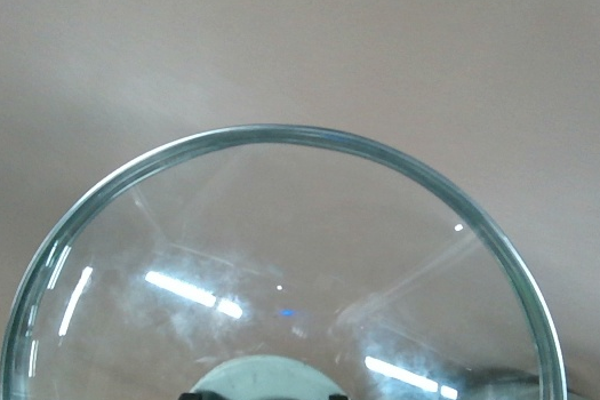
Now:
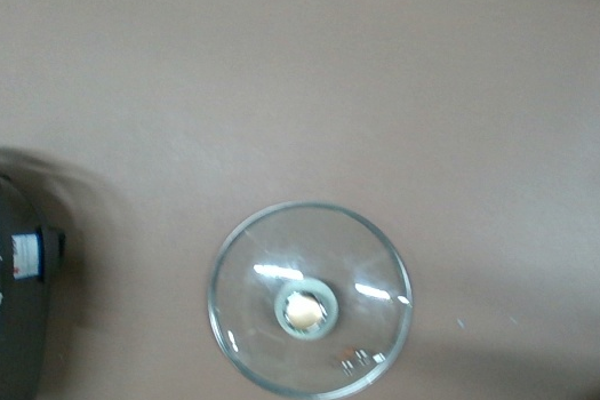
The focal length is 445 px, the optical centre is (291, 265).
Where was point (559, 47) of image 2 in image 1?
out of view
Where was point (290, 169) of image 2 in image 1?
[98, 40]
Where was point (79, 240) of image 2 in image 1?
out of view
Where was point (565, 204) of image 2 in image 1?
[422, 145]
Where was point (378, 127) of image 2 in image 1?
[212, 4]
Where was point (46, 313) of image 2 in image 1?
out of view
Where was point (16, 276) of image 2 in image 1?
out of view
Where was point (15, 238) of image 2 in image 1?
out of view
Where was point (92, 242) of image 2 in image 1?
out of view
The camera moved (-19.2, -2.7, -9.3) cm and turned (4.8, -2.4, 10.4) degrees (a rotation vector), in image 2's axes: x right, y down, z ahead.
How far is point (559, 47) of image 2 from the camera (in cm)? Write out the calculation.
In image 1: out of view, so can't triangulate
Depth by eye: about 48.0 cm
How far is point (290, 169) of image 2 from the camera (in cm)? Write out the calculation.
In image 1: (98, 40)
Lens distortion: small
Corrected for the turn = (98, 40) rotated by (-4.8, 2.4, -10.4) degrees = (94, 123)
Disparity in x = 94 - 290 = -196 px
Pixels from centre = 94 - 291 = -197 px
Depth = (focal length * move right - pixels from centre * move ahead) / disparity = (445 * (-19.2) - (-197) * (-9.3)) / (-196) = (-8544 - 1832.1) / (-196) = -10376.1 / (-196) = 52.9 cm
